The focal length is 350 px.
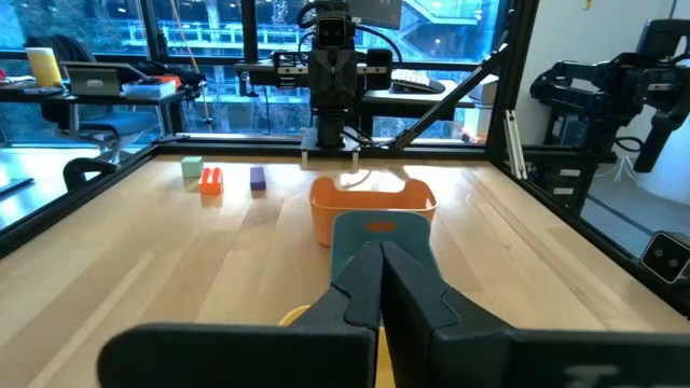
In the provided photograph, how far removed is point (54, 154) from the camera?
339.5cm

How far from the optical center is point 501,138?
74.7cm

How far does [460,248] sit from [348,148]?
0.379m

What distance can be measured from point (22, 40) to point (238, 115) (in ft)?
6.743

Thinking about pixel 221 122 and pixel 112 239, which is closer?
pixel 112 239

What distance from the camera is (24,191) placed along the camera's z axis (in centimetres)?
264.6

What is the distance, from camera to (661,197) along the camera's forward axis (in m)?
2.956

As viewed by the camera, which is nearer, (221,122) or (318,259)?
(318,259)

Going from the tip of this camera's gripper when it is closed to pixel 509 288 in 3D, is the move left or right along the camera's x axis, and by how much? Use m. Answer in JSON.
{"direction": "right", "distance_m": 0.166}

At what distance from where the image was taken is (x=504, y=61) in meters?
0.697

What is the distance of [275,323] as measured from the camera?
328 millimetres

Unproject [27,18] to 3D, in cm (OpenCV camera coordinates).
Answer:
(-290.1, -161.3, 312.6)

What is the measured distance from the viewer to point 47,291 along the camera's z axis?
0.361 meters

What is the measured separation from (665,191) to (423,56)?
7.959 ft

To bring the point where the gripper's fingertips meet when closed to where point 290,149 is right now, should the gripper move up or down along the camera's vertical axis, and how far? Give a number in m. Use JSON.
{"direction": "up", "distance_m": 0.123}

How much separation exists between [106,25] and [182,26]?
68.7 centimetres

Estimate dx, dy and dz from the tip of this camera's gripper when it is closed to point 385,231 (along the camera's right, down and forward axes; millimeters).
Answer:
(33, 20, 293)

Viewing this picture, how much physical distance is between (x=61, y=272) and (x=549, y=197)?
2.265 feet

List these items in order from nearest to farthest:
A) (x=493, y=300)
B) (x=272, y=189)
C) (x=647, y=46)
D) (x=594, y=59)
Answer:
(x=493, y=300), (x=272, y=189), (x=647, y=46), (x=594, y=59)

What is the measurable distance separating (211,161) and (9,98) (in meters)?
1.975

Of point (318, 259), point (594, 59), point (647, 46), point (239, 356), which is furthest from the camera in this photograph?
point (594, 59)

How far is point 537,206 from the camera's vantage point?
1.869 ft

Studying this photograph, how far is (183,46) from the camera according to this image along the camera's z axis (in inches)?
130.92

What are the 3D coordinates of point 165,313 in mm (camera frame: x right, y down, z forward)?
(-179, 114, 339)

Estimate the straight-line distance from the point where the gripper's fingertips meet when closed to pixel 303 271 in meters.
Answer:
0.299

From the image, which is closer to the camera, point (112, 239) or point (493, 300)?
point (493, 300)

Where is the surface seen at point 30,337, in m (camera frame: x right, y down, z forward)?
(-0.282, 0.125, 0.306)
